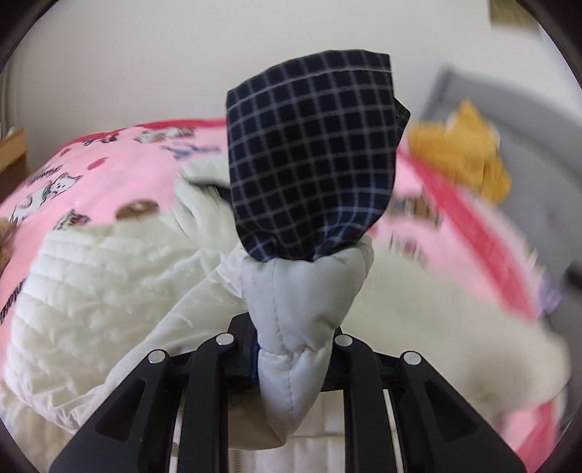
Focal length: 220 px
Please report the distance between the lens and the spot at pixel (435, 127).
Roughly 49.1 cm.
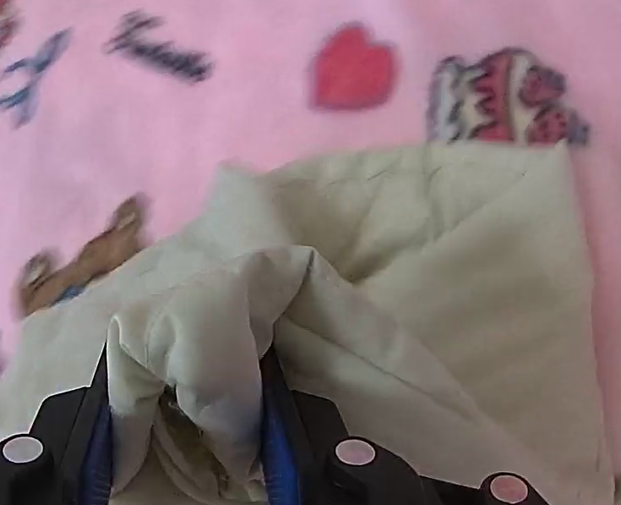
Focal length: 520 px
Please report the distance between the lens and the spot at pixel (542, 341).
Roughly 20.7 cm.
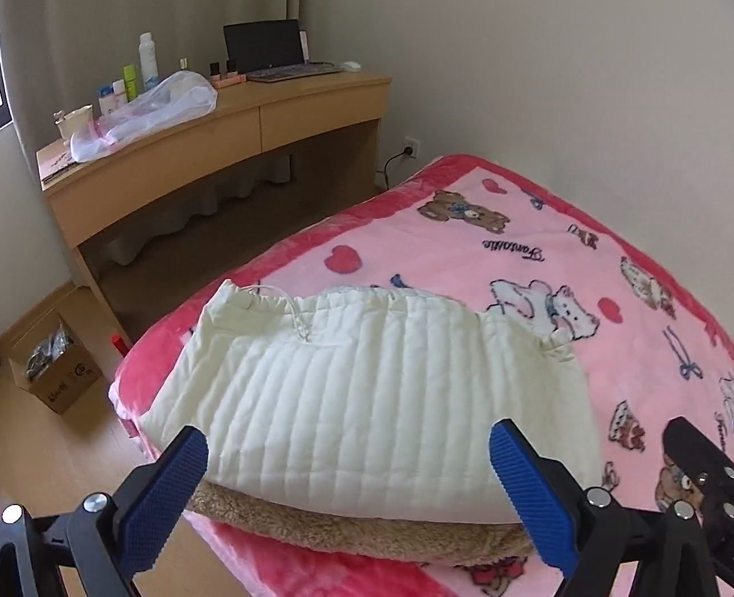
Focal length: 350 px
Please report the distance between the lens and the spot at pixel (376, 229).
Roughly 91.9 cm.
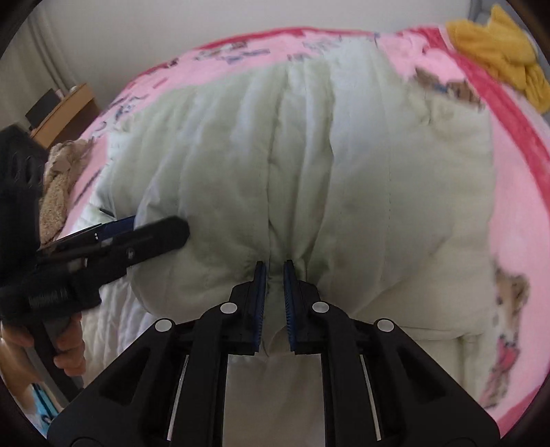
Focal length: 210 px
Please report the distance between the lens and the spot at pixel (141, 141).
Roughly 18.1 cm.
